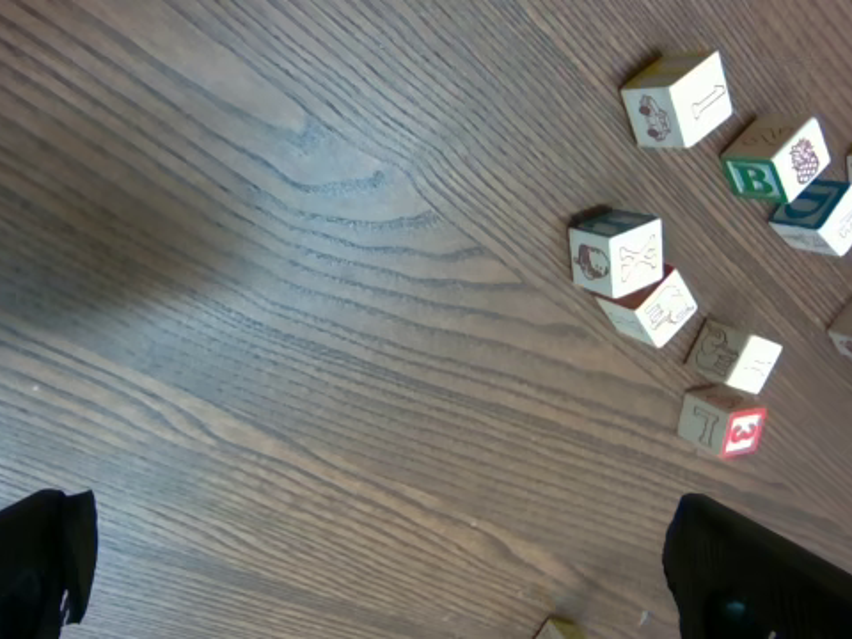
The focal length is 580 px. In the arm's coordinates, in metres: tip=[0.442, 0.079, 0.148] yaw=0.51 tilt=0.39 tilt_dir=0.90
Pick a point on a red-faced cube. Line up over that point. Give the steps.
Red-faced cube: at (721, 414)
Going straight down, the gripper lands at: (220, 290)
Gap right in the image ≈ 0.277 m
Gap up in the image ≈ -0.090 m
Image right, in the arm's axes = (cos(yaw), sin(yaw)) = (cos(0.51), sin(0.51)) = (0.873, 0.488)
Image up, in the arm's axes = (-sin(yaw), cos(yaw)) = (-0.488, 0.873)
Move = gap right × image right + gap up × image up = 0.277 × (0.873, 0.488) + (-0.090) × (-0.488, 0.873) = (0.286, 0.057) m
Goal = tip + move = (0.442, 0.079) + (0.286, 0.057) = (0.728, 0.136) m
Length of the move = √(0.286² + 0.057²) = 0.292 m
Lined up already (within 0.02 m)? 0.292 ≥ 0.02, so no
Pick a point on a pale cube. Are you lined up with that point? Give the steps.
Pale cube: at (673, 96)
Going straight down, the gripper lands at: (220, 290)
Gap right in the image ≈ 0.194 m
Gap up in the image ≈ 0.080 m
Image right, in the arm's axes = (cos(yaw), sin(yaw)) = (cos(0.51), sin(0.51)) = (0.873, 0.488)
Image up, in the arm's axes = (-sin(yaw), cos(yaw)) = (-0.488, 0.873)
Move = gap right × image right + gap up × image up = 0.194 × (0.873, 0.488) + 0.080 × (-0.488, 0.873) = (0.130, 0.165) m
Goal = tip + move = (0.442, 0.079) + (0.130, 0.165) = (0.572, 0.244) m
Length of the move = √(0.130² + 0.165²) = 0.210 m
Lined up (within 0.02 m)? 0.210 ≥ 0.02, so no
